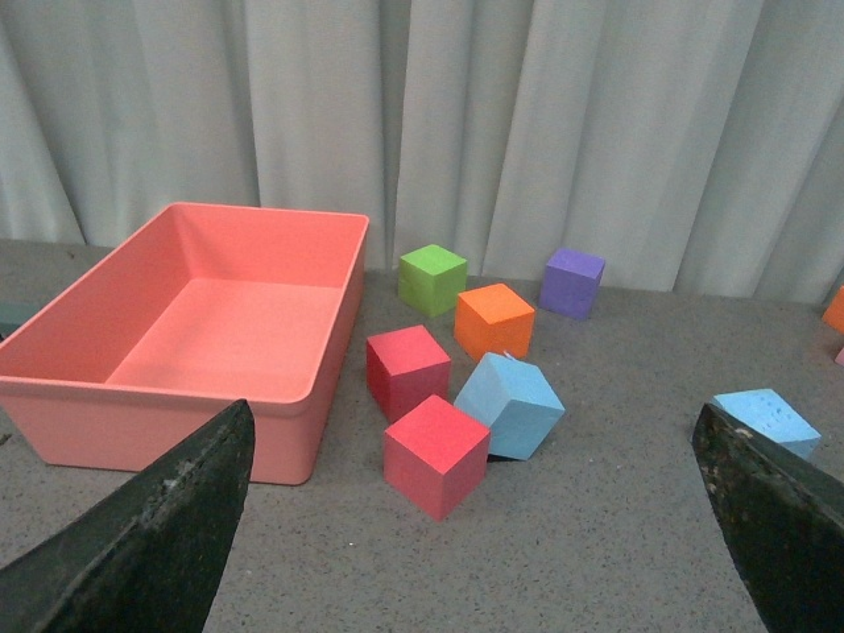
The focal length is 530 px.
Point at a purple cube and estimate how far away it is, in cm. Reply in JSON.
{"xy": [572, 271], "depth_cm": 62.7}
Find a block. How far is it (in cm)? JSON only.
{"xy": [435, 447], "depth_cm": 39.0}
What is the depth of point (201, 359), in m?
0.548
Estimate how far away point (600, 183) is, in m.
0.662
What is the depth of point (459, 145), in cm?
64.5
